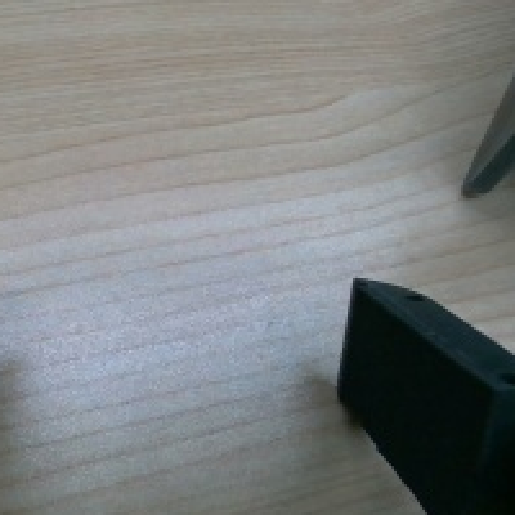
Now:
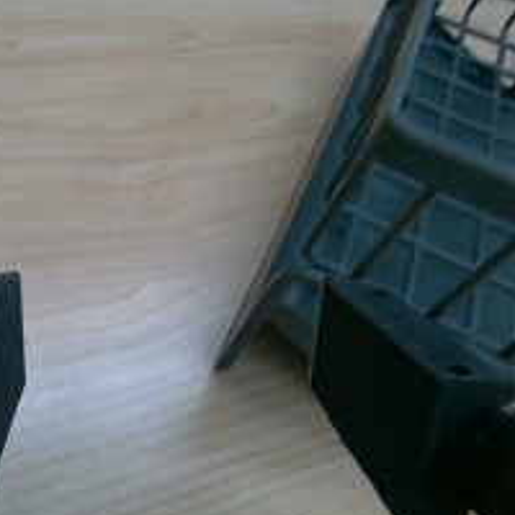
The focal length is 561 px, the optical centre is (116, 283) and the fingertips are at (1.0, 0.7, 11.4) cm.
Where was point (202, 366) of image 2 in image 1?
[444, 191]
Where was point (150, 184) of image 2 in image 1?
out of view
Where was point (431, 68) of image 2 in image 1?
out of view
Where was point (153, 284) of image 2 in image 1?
[363, 91]
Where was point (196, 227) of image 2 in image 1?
[419, 26]
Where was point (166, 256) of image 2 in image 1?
[378, 59]
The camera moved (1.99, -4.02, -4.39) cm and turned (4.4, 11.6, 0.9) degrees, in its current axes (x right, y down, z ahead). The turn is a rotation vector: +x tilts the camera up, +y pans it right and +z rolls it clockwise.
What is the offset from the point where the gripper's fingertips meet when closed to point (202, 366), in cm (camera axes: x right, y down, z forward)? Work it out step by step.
In image 1: (444, 191)
Lens distortion: small
Without the rotation = (444, 191) rotated by (-4.4, -11.6, -0.9) degrees = (303, 237)
Shift in y = 237 - 366 = -129 px
Pixels from centre = 237 - 283 = -46 px
Depth = (focal length × move down - pixels from centre × move ahead) / shift = (561 × (-4.02) - (-46) × (-4.39)) / (-129) = (-2255.22 - 201.94) / (-129) = -2457.16 / (-129) = 19.0 cm
Right of the camera = (x - centre x) × depth / focal length = (202 - 116) × 19.0 / 561 = 2.9 cm
Down from the camera = (y - centre y) × depth / focal length = (366 - 283) × 19.0 / 561 = 2.8 cm
From the fingertips = (right, down, depth) - fingertips = (2.9, 2.8, 19.0) - (1.0, 0.7, 11.4) = (1.9, 2.1, 7.6) cm
Between the fingers? no
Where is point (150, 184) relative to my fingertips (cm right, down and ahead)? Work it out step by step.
In image 1: out of view, so can't triangulate
Estimated depth ≈ 23.3 cm
Right of the camera = (x - centre x) × depth / focal length = (150 - 116) × 23.3 / 561 = 1.4 cm
Down from the camera = (y - centre y) × depth / focal length = (184 - 283) × 23.3 / 561 = -4.1 cm
From the fingertips = (right, down, depth) - fingertips = (1.4, -4.1, 23.3) - (1.0, 0.7, 11.4) = (0.4, -4.8, 11.9) cm
Between the fingers? no
